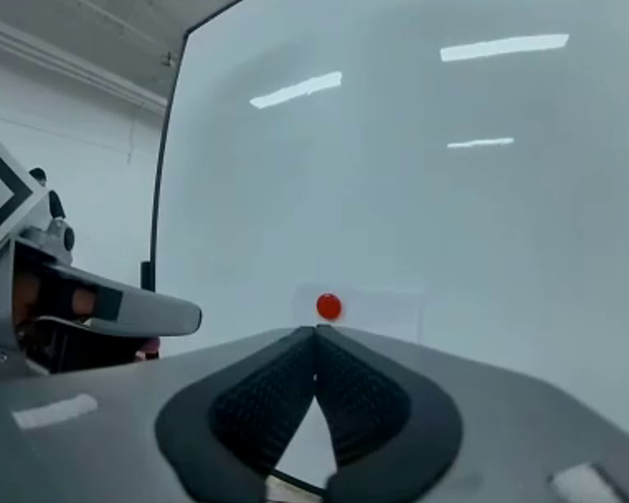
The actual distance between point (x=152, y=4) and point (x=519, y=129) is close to three thousand six hundred thirty-four millimetres.
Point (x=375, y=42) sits two hundred thirty-seven millimetres from the camera.
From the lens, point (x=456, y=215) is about two hundred twenty millimetres away.
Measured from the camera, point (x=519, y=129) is one hundred eighty-two millimetres away.
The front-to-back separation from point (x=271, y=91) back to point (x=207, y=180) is sixty-six millimetres.
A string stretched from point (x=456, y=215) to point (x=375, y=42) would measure two hundred thirty-four millimetres.
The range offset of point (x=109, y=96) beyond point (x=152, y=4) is five hundred seventeen millimetres.
